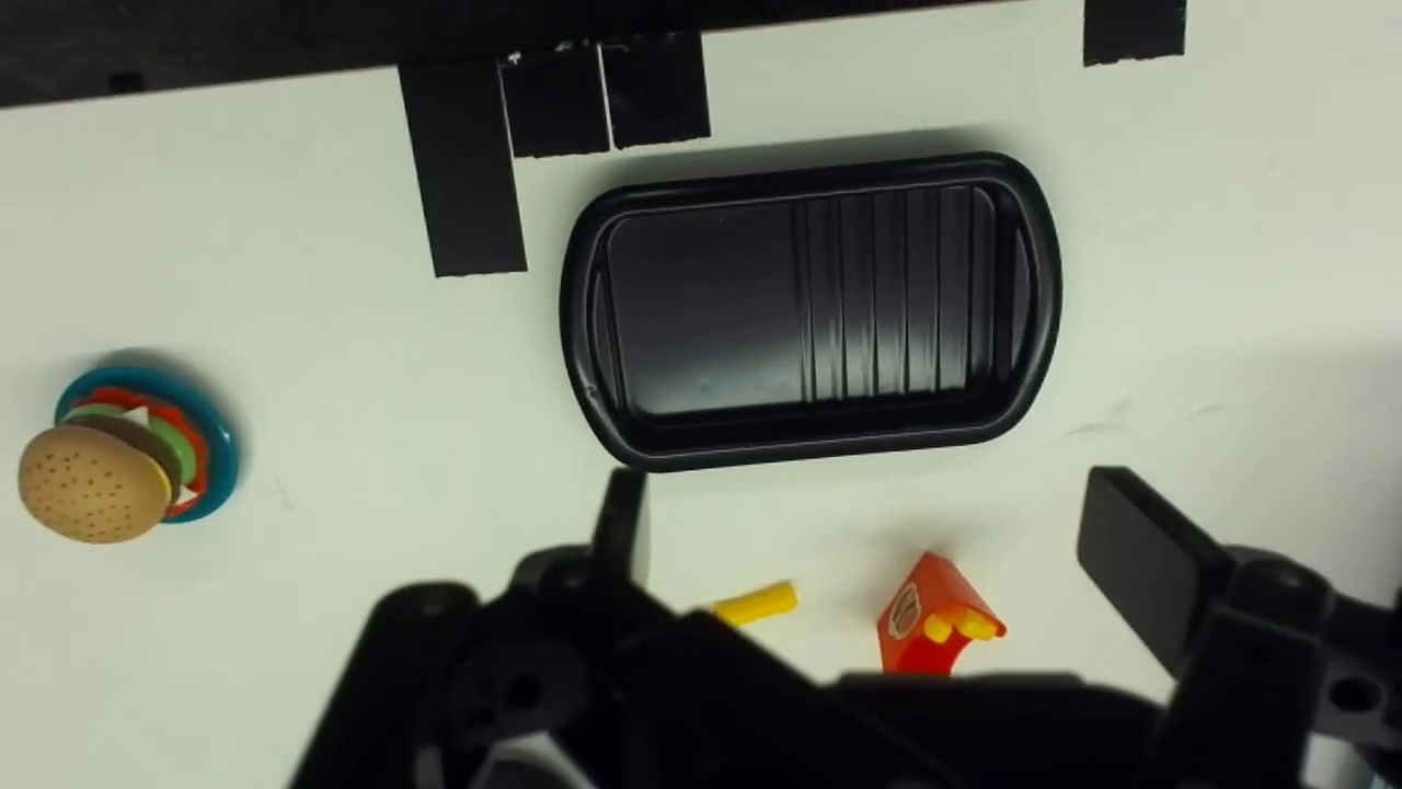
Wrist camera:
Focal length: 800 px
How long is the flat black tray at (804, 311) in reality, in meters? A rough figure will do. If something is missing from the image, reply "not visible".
0.26 meters
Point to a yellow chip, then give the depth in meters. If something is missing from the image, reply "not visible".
(757, 604), 0.50 meters
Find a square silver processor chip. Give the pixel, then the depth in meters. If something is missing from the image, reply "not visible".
not visible
